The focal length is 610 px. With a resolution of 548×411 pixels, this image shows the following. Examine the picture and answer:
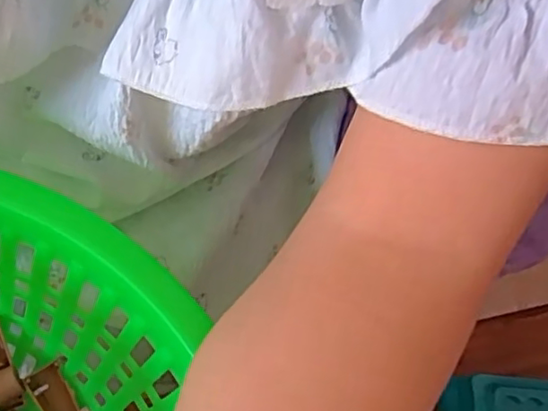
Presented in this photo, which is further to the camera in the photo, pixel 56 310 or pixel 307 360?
pixel 56 310

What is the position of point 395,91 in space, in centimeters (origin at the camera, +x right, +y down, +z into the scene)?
(3.5, -3.5, 20.9)

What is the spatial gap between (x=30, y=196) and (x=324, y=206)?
0.389ft

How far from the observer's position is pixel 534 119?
20.0 centimetres

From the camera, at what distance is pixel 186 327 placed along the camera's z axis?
231 millimetres

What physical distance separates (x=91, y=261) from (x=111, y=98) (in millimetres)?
70

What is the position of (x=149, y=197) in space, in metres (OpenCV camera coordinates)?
(-0.066, -0.004, 0.314)

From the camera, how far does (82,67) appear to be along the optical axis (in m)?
0.266

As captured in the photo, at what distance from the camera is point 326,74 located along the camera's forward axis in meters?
0.227

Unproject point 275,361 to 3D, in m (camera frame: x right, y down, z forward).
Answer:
(-0.001, 0.050, 0.198)

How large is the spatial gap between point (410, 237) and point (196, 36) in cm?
9.9

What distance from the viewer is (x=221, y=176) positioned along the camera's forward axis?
0.339m

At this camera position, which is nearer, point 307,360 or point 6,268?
point 307,360

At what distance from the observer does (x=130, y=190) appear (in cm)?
31.1

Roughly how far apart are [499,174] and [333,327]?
69 millimetres

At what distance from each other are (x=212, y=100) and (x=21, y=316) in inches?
6.22

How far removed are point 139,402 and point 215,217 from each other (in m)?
0.108

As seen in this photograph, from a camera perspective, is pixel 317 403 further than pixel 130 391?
No

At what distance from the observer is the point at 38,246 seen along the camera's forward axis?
0.246 m

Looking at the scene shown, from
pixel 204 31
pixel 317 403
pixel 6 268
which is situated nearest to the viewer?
pixel 317 403

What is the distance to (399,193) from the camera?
216 millimetres

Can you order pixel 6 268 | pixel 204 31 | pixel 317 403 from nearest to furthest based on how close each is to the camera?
pixel 317 403 → pixel 204 31 → pixel 6 268

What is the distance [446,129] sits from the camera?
0.204m
